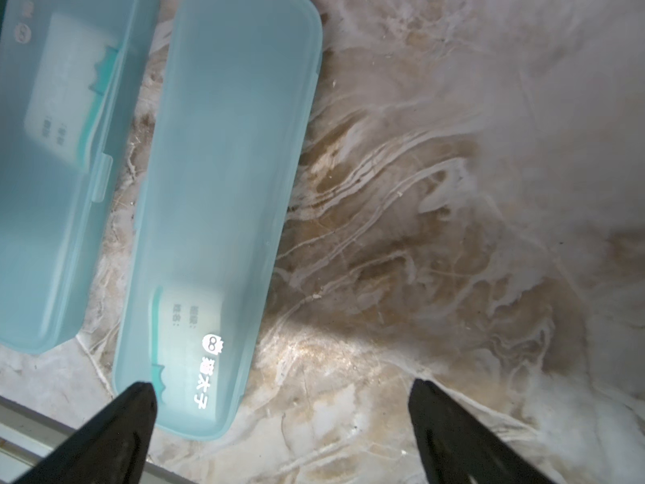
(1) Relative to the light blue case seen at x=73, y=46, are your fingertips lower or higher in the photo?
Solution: lower
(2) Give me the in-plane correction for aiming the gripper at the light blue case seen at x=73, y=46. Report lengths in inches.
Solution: 4.3 inches to the left, 4.3 inches up
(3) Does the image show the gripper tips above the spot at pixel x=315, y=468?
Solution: yes
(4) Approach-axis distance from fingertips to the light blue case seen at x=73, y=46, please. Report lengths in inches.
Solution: ~4.1 inches
